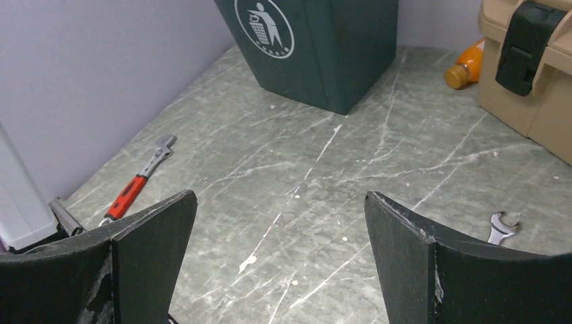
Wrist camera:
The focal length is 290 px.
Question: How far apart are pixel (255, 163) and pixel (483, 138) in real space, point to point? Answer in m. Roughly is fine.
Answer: about 0.40 metres

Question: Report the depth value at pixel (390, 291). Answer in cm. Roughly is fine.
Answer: about 11 centimetres

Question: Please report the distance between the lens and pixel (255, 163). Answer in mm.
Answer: about 577 millimetres

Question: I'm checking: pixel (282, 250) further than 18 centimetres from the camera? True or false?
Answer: true

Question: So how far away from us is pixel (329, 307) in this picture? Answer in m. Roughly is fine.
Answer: about 0.38 metres

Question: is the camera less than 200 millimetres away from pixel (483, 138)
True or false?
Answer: false

